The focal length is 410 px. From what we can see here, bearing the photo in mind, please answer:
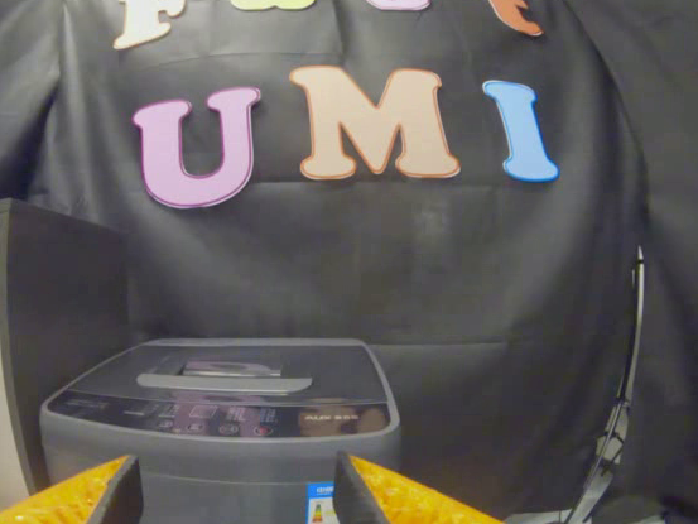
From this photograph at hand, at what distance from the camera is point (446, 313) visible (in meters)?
0.83

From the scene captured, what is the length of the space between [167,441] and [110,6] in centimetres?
125.5

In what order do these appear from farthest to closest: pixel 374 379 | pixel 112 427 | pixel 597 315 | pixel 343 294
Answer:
pixel 597 315
pixel 343 294
pixel 374 379
pixel 112 427

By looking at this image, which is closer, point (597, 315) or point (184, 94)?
point (184, 94)

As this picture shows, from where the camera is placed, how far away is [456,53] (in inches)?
34.77

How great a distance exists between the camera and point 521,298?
85.5 centimetres

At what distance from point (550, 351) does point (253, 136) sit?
0.85m

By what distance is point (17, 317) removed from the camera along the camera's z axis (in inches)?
11.92

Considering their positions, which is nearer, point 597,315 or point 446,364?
point 446,364

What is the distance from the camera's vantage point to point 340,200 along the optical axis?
32.07 inches

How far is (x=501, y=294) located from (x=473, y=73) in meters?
0.59

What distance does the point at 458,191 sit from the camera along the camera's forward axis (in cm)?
84.6

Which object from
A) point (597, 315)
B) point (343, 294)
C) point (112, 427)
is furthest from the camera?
point (597, 315)

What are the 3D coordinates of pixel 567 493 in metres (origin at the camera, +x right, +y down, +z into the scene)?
(0.704, 0.723, 0.910)

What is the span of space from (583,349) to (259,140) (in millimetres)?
927

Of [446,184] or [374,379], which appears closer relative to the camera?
[374,379]

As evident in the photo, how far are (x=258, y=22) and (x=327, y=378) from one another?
0.93 m

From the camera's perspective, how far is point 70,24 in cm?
76.3

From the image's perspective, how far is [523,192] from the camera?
880 millimetres

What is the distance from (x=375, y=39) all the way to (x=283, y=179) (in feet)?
1.55

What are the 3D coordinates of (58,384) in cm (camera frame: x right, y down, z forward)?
(-32.9, 16.0, 37.1)

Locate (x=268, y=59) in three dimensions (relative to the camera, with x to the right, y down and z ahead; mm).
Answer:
(-151, -529, 824)

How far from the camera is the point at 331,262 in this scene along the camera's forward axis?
81.0 centimetres
